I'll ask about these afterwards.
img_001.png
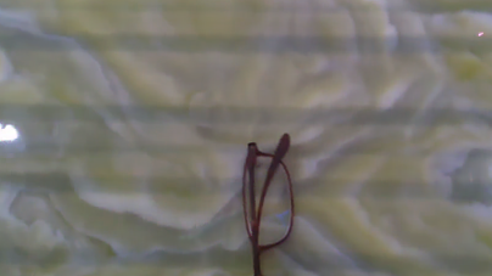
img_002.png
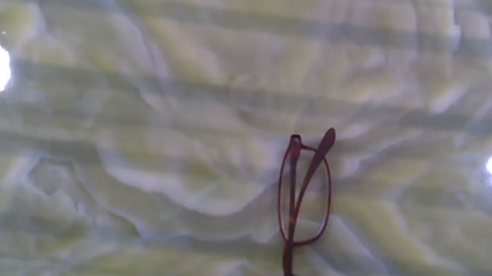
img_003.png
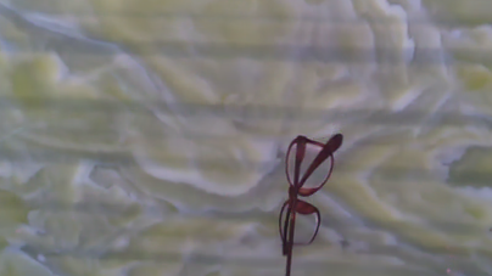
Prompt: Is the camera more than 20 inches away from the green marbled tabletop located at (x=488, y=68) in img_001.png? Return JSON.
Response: {"estimate": false}

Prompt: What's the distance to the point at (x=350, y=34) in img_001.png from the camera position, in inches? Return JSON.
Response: {"estimate_in": 11.9}

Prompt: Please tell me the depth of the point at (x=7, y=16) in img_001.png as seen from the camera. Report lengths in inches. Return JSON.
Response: {"estimate_in": 12.8}

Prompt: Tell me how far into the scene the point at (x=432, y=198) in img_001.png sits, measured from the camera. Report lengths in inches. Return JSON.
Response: {"estimate_in": 11.4}

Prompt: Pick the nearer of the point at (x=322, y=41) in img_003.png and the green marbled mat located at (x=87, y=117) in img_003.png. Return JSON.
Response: {"estimate": "point at (x=322, y=41) in img_003.png"}

